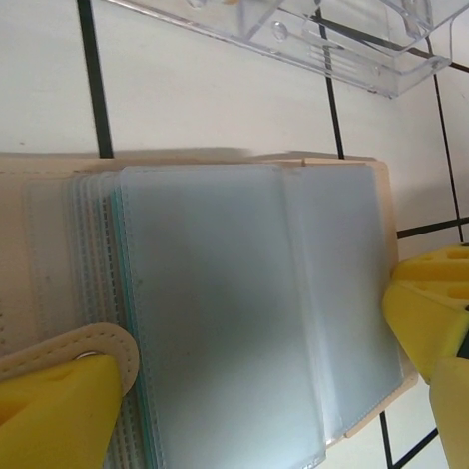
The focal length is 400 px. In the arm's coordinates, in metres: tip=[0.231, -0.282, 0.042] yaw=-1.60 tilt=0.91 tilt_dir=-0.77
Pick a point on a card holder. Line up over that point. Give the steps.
Card holder: pixel (213, 309)
Where the gripper would land: (225, 364)
Error right in the picture ≈ -0.004 m
Error up in the picture ≈ 0.016 m
Picture right, in the arm's axes = (cos(yaw), sin(yaw)) = (cos(-1.60), sin(-1.60)) = (-0.029, -1.000)
Picture up, in the arm's axes = (-sin(yaw), cos(yaw)) = (1.000, -0.029)
Move = error right * picture right + error up * picture up = -0.004 * (-0.029, -1.000) + 0.016 * (1.000, -0.029) = (0.016, 0.004) m
Target = tip + move = (0.231, -0.282) + (0.016, 0.004) = (0.247, -0.278) m
Distance to move = sqrt(0.016^2 + 0.004^2) = 0.016 m
Already lined up (within 0.02 m)? 0.016 < 0.02, so yes
